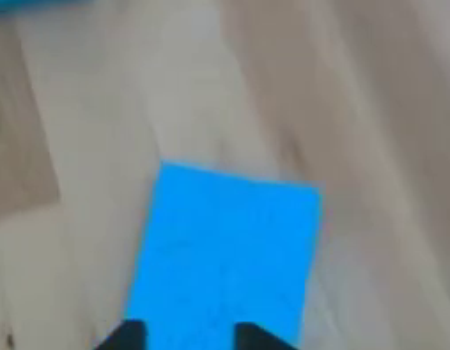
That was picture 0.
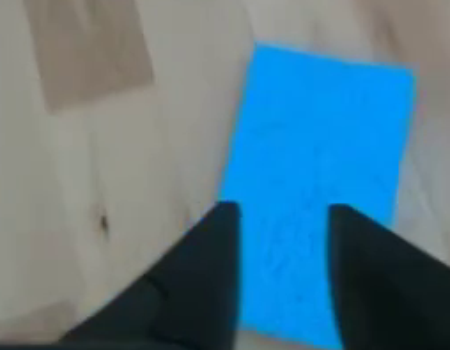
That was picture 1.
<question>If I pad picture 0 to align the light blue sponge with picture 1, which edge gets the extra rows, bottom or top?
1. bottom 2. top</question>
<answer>1</answer>
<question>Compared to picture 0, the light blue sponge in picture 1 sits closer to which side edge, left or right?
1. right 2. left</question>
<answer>1</answer>
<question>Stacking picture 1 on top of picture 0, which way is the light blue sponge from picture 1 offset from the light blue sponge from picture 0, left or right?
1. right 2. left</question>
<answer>1</answer>
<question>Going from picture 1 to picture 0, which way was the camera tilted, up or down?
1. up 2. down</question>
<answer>1</answer>
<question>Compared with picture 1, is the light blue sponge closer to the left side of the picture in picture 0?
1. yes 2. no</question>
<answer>1</answer>
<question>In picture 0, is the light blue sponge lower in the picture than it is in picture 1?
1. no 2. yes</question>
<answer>2</answer>
